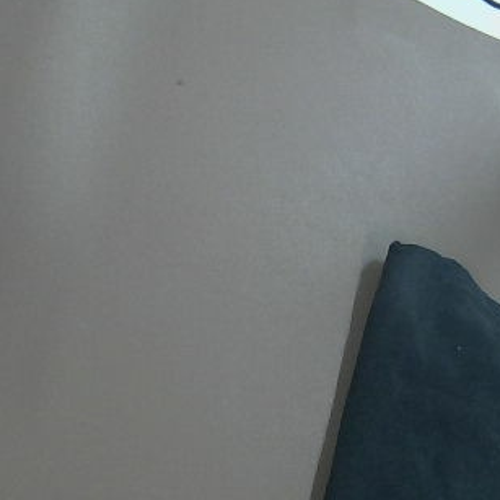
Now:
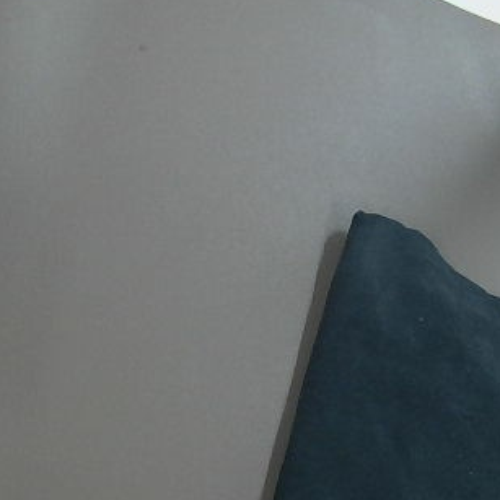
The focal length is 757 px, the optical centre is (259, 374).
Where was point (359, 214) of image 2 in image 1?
[395, 244]
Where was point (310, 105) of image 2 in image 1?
[344, 135]
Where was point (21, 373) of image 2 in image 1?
[68, 409]
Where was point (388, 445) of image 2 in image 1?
[428, 475]
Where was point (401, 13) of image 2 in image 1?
[431, 42]
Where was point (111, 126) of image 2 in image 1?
[151, 160]
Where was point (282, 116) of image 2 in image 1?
[317, 147]
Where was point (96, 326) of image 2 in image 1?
[140, 360]
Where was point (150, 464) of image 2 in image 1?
[195, 498]
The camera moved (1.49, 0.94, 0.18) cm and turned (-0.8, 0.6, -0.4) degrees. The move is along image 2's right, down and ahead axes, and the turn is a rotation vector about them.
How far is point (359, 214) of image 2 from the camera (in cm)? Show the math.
In image 1: (395, 244)
Lens distortion: small
With the camera's turn undone = (395, 244) rotated by (0.8, -0.6, 0.4) degrees = (388, 234)
Shift in x = 388 - 359 = 29 px
Pixels from centre = 388 - 259 = 129 px
Depth = (focal length * move right - pixels from centre * move ahead) / shift = (757 * 1.49 - 129 * 0.18) / 29 = (1127.93 - 23.22) / 29 = 1104.71 / 29 = 38.1 cm
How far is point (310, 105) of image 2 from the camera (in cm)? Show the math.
In image 1: (344, 135)
Lens distortion: small
With the camera's turn undone = (344, 135) rotated by (0.8, -0.6, 0.4) degrees = (338, 124)
Shift in x = 338 - 310 = 28 px
Pixels from centre = 338 - 259 = 79 px
Depth = (focal length * move right - pixels from centre * move ahead) / shift = (757 * 1.49 - 79 * 0.18) / 28 = (1127.93 - 14.22) / 28 = 1113.71 / 28 = 39.8 cm
